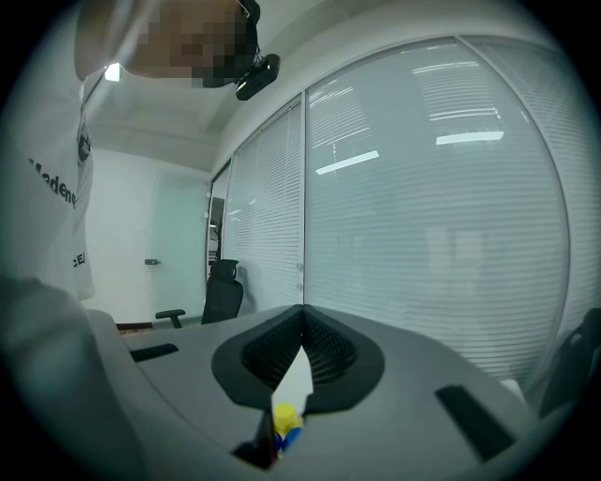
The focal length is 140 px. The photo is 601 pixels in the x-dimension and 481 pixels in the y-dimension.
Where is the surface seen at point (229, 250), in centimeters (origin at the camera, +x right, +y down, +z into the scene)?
(-67.6, 12.2, 126.8)

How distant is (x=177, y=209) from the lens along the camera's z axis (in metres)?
1.69

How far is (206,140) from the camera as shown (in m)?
1.98

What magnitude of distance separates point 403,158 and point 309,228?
48.2 centimetres

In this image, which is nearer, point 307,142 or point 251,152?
point 307,142

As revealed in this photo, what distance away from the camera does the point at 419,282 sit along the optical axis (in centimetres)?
36.3

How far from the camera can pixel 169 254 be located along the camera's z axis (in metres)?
1.59

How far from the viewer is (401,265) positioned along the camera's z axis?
406 mm

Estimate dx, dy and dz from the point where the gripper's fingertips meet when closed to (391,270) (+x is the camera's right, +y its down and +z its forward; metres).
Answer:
(0.311, 0.057, 0.321)

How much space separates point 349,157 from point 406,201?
30.1cm

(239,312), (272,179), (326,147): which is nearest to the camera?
(326,147)

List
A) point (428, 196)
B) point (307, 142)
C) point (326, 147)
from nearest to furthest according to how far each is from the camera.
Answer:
point (428, 196) → point (326, 147) → point (307, 142)

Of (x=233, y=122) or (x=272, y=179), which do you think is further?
(x=233, y=122)

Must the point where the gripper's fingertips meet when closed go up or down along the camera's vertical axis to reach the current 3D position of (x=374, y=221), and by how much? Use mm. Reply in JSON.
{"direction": "up", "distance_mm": 111}

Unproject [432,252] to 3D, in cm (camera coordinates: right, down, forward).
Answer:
(40.3, 4.5, 34.4)

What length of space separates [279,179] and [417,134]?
0.74 metres

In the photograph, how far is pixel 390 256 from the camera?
43.3 cm

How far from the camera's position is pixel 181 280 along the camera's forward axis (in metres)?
1.67

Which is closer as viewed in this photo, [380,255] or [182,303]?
[380,255]

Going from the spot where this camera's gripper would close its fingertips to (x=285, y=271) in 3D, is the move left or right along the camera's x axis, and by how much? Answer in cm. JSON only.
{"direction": "left", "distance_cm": 7.3}

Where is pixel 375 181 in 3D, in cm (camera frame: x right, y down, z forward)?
(27.7, -20.8, 47.7)

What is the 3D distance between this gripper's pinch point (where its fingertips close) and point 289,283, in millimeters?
645

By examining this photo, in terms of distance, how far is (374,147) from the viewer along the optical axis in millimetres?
478

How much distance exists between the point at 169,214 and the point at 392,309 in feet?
8.42

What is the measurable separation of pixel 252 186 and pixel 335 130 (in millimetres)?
748

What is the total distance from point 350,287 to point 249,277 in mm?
757

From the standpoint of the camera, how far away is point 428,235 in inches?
13.96
